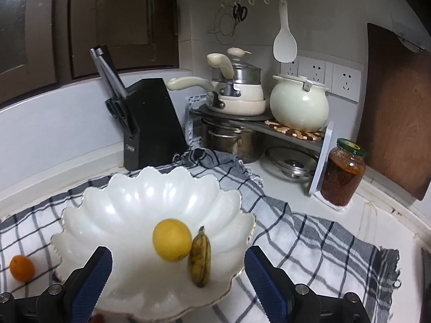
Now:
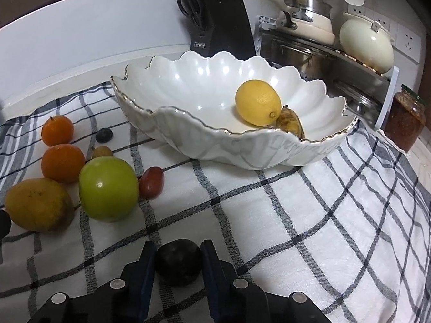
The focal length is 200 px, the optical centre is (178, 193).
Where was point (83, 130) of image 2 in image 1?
[40, 264]
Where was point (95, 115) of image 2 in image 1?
[47, 245]
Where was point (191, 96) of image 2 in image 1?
[122, 225]
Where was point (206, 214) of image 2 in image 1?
out of view
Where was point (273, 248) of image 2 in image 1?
out of view
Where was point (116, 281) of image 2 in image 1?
on the gripper
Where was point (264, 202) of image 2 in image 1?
out of view
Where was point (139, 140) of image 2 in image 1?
hidden
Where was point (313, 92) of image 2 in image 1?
[230, 204]
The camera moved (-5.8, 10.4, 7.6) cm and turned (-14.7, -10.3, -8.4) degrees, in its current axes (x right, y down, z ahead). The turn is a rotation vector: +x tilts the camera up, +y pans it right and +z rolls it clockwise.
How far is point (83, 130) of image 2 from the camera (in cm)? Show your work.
In image 1: (40, 264)
Lens distortion: too large to triangulate
Depth ~ 25.3 cm
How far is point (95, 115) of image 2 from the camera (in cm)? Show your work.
In image 1: (47, 245)
Lens distortion: too large to triangulate
Depth ~ 28.0 cm
